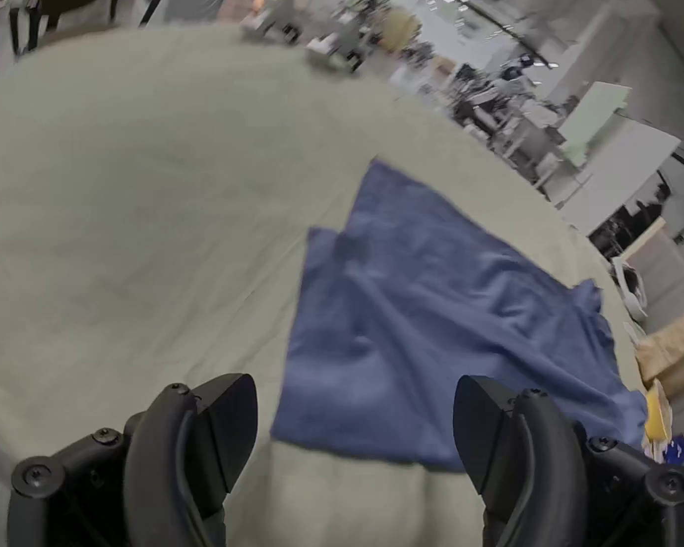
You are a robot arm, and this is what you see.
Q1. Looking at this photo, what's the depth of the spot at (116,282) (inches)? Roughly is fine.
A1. Around 5 inches.

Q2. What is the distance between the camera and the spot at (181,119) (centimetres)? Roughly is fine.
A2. 25 centimetres.

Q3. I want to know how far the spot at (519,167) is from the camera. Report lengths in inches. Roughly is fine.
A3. Somewhere near 140 inches.

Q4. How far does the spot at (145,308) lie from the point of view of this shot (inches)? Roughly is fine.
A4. 5 inches or so.

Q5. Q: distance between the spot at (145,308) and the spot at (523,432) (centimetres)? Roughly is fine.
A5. 18 centimetres

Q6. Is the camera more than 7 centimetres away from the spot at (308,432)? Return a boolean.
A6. true

